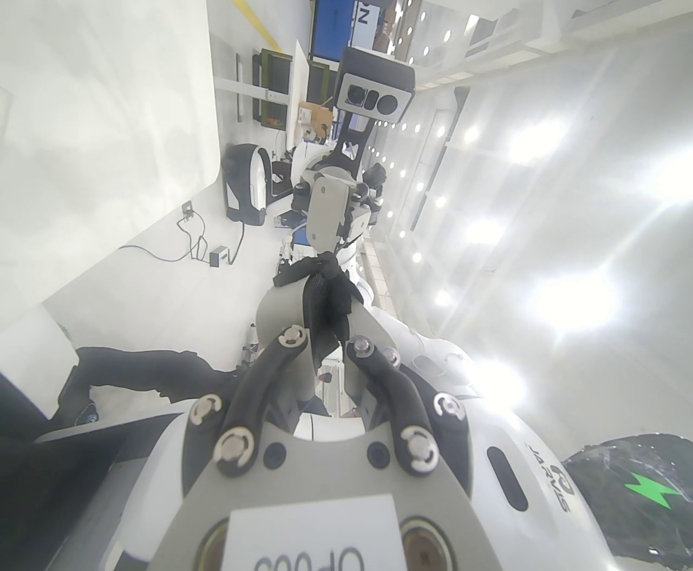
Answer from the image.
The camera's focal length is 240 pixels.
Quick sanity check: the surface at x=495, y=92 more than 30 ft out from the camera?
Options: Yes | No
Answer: No
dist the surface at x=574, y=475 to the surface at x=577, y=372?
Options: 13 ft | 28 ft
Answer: 13 ft
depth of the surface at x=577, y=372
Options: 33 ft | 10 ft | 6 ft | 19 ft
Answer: 10 ft
